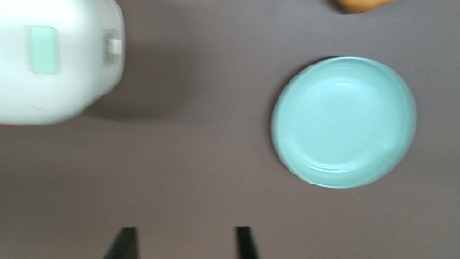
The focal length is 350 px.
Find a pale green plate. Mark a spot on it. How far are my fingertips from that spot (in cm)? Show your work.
Where the fingertips would meet: pixel (189, 235), depth ≈ 15.5 cm
Pale green plate: pixel (343, 122), depth ≈ 51.9 cm
Ahead = object depth − fingertip depth = 51.9 − 15.5 = 36.4 cm
Right of the fingertips ≈ 20.7 cm
Down from the fingertips ≈ -4.3 cm
Straight-line distance = √(ahead² + right² + down²) = √(36.4² + 20.7² + (-4.3)²) = 42.1 cm
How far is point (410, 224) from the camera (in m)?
0.567
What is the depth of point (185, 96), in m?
0.524
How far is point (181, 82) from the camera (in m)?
0.519
